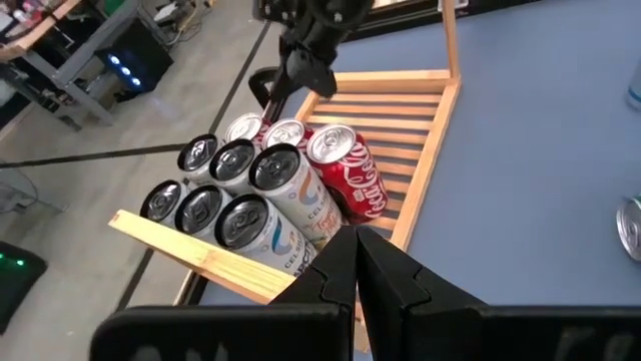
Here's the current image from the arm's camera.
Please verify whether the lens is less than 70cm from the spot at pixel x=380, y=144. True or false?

true

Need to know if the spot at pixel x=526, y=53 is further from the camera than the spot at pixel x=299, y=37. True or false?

true

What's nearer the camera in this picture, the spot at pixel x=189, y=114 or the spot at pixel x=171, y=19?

spot at pixel x=189, y=114

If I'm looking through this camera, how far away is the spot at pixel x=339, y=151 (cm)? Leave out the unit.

34

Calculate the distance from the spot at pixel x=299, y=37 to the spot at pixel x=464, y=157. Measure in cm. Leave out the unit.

25

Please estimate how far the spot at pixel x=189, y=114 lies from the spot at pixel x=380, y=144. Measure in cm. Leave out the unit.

213

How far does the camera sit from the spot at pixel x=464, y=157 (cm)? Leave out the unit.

42

